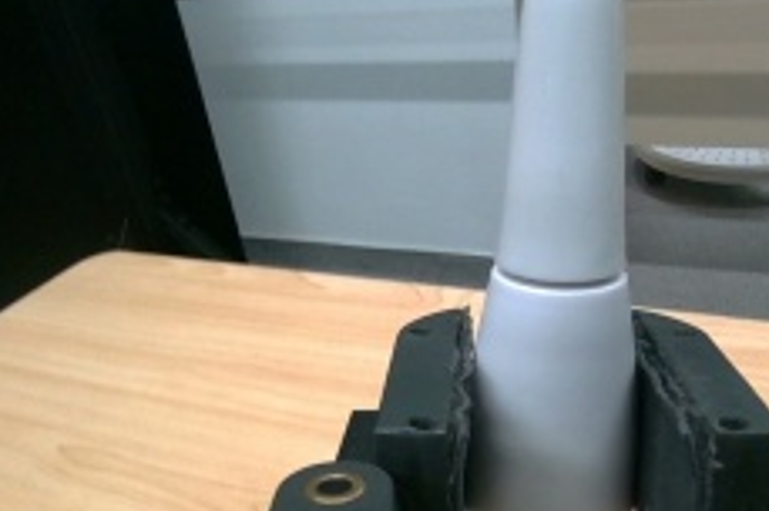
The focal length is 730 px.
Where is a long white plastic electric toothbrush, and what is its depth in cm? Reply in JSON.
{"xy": [549, 465], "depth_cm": 9.0}
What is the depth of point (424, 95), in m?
1.372
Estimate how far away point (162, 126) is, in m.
1.388
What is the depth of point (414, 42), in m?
1.324
